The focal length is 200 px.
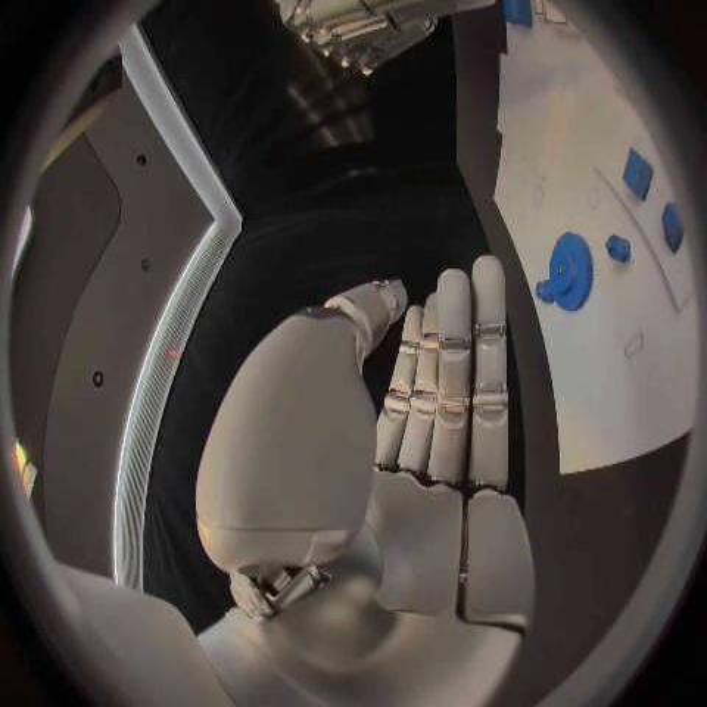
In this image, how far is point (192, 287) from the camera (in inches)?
45.20

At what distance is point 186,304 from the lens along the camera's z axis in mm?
1109

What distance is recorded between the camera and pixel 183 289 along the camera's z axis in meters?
1.09

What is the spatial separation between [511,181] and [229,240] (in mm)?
1869

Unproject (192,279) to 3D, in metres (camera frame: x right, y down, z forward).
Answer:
(-1.221, -0.449, 1.150)

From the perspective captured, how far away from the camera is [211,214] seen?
1279 mm

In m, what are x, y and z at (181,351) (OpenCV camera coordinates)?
(-1.200, -0.017, 1.064)

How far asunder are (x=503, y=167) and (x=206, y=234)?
73.40 inches

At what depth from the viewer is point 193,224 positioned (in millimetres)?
1166

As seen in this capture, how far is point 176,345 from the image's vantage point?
103.5 cm

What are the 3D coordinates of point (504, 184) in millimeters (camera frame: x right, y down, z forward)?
(259, -237, 242)

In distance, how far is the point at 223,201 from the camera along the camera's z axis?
1.36m

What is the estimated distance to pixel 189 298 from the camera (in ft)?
3.70

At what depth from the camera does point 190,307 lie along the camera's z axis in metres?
1.13
